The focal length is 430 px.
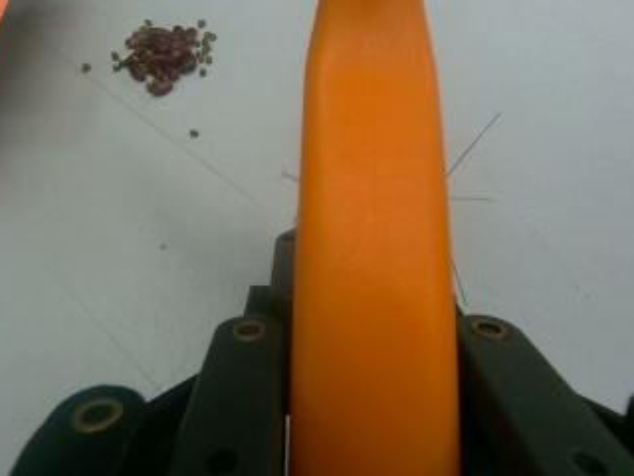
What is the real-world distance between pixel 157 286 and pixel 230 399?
15.3cm

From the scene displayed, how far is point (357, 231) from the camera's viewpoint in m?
0.072

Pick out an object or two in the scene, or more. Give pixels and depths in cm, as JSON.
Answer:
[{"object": "loose strays", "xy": [195, 133], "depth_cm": 23.9}]

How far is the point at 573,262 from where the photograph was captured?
7.69 inches

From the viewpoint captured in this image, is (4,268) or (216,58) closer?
(4,268)

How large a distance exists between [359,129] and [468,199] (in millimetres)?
151

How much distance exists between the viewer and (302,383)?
0.218ft

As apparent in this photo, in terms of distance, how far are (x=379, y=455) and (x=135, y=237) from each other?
183 millimetres

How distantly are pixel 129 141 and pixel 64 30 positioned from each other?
12.3 cm

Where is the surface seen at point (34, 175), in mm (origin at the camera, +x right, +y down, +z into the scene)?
(-157, -35, 234)

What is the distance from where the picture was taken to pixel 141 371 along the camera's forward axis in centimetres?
18.2

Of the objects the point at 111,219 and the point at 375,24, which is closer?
the point at 375,24

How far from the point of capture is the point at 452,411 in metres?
0.065

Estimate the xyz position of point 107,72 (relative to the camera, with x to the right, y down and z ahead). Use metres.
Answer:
(-0.134, -0.106, 0.269)

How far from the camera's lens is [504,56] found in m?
0.257

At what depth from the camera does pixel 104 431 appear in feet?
0.187

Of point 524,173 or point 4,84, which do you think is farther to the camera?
point 4,84

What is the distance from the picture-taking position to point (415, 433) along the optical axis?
6.3 centimetres
